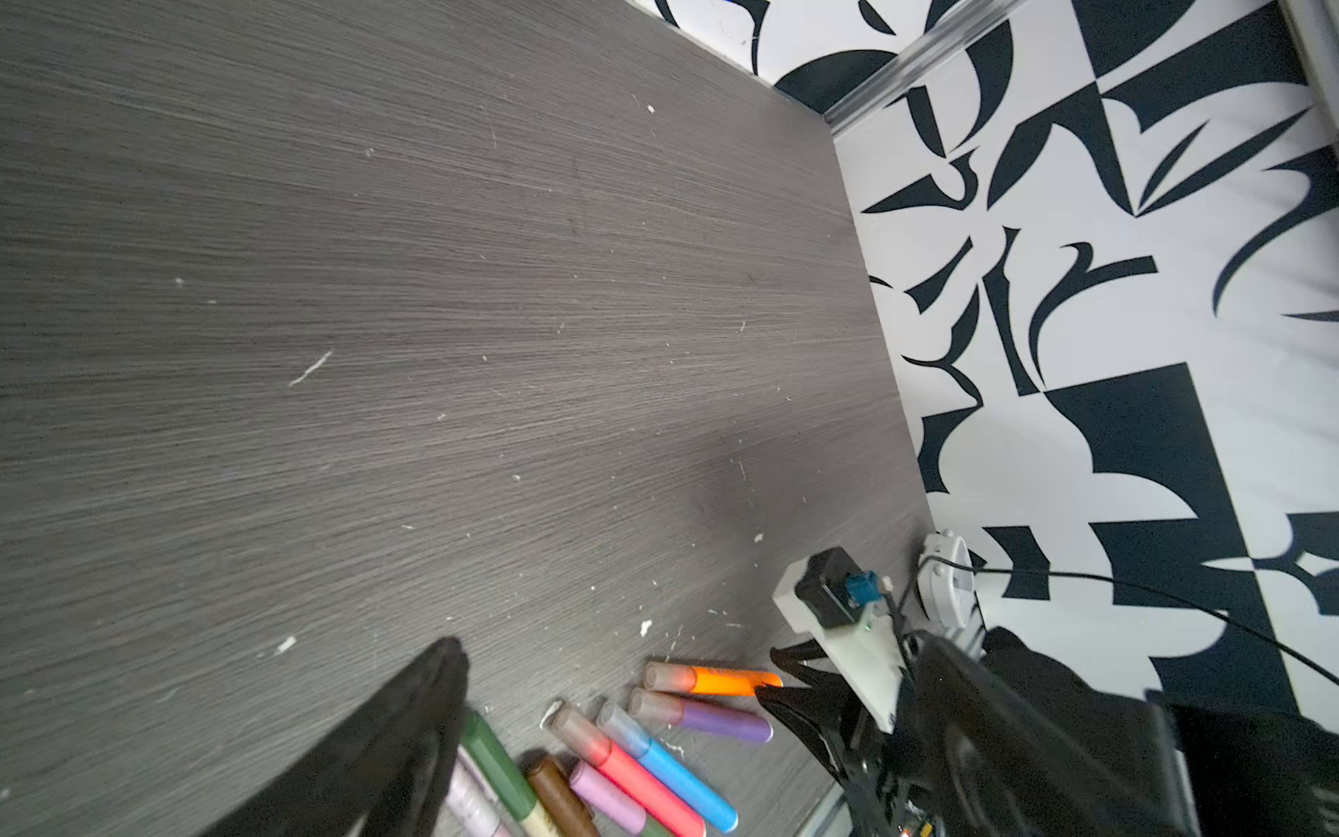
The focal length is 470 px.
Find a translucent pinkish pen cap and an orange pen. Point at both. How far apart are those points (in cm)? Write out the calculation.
Translucent pinkish pen cap: at (574, 730), depth ≈ 26.5 cm
Orange pen: at (667, 678), depth ≈ 31.9 cm
Gap across the image ≈ 5.1 cm
Depth gap = 31.9 - 26.5 = 5.4 cm
Total distance = sqrt(gap across the image^2 + depth gap^2) = sqrt(5.1^2 + 5.4^2) = 7.4 cm
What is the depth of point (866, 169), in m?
0.76
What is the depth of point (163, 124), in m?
0.21
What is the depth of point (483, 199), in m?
0.31
